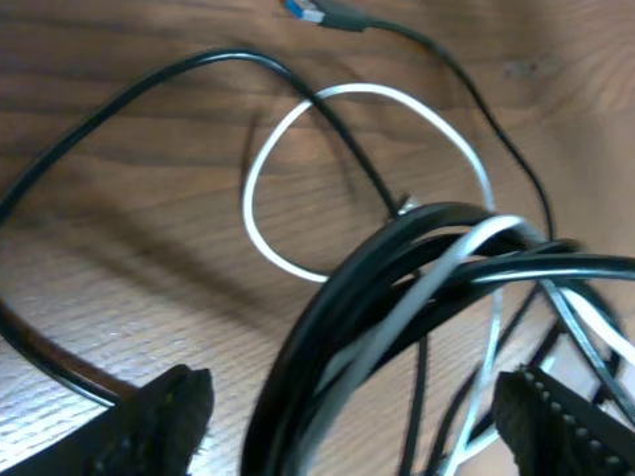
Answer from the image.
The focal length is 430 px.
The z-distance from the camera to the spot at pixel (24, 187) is 13.9 cm.
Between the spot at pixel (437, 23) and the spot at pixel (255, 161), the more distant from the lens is the spot at pixel (437, 23).
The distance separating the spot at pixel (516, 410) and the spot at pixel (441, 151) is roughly 19.1 cm.
